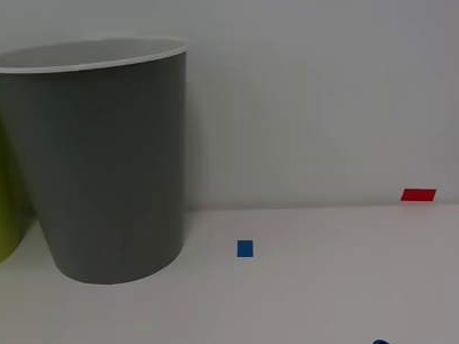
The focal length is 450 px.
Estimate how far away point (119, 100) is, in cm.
38.3
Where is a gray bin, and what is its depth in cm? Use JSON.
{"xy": [101, 151], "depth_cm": 40.5}
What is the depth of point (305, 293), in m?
0.462
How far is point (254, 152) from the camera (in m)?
0.603
